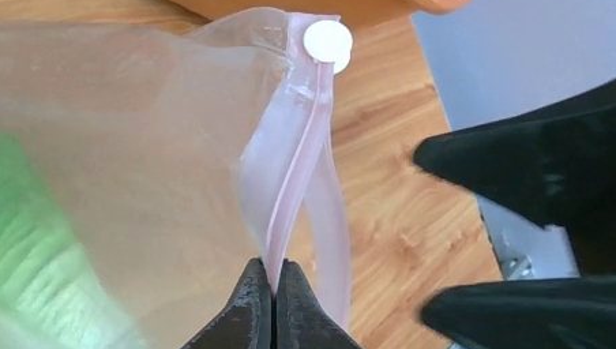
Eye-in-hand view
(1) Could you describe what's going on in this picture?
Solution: A translucent, pinkish plastic item, with a green area at the left, lies over a wood-grain surface. Black gripper parts reach in from the right and the bottom, with the bottom ones meeting at the plastic's edge. Part of an orange object shows at the top, and there is a grey-blue area beyond the wood.
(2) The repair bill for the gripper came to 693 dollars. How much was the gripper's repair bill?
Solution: The repair bill was 693 dollars.
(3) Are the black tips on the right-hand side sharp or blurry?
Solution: The black tips on the right look blurry and out of focus.
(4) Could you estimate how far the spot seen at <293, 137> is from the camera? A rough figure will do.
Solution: About 5 in from the camera.
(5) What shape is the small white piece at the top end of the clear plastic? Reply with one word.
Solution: Round
